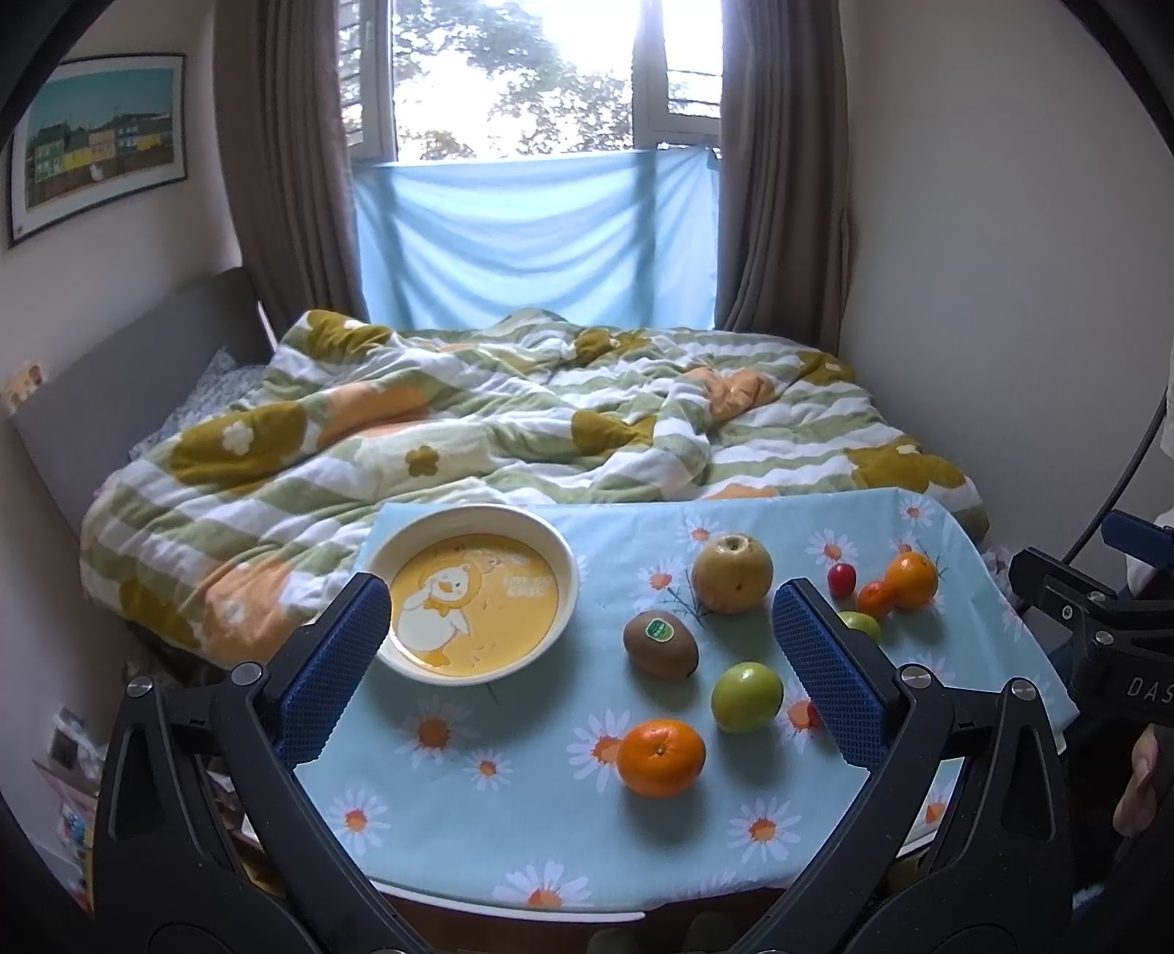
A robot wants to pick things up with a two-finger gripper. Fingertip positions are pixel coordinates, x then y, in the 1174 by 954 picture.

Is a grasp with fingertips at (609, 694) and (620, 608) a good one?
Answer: No

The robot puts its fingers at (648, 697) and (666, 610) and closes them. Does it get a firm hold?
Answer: Yes

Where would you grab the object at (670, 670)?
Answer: [[613, 674], [700, 632]]

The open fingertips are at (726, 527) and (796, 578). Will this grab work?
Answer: No

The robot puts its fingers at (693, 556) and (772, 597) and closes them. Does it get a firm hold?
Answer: Yes

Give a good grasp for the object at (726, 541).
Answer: [[684, 563], [780, 591]]

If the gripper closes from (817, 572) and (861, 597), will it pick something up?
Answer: No

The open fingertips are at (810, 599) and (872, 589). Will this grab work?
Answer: No

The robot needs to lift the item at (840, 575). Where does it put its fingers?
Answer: [[816, 586], [861, 582]]

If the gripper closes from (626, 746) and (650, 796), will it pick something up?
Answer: No

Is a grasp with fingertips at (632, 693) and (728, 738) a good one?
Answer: No

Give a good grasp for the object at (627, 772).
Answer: [[605, 743], [712, 780]]

